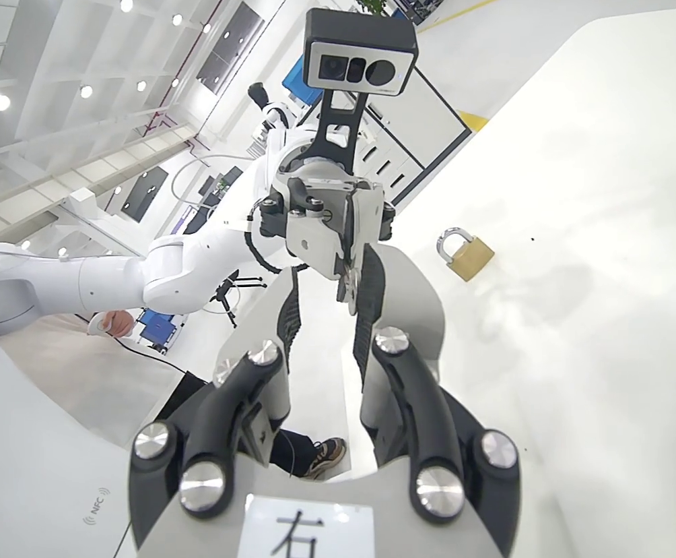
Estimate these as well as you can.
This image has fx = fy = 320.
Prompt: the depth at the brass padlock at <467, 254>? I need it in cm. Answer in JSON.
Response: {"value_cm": 35.7}

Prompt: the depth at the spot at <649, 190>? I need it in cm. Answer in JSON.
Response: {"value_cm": 26.1}

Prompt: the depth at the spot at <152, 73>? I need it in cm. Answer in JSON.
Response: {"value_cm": 474.1}

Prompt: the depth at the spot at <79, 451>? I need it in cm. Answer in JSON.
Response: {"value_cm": 35.2}

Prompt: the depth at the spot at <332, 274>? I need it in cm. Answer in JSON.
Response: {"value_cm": 22.6}

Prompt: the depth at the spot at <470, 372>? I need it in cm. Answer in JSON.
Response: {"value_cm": 30.5}

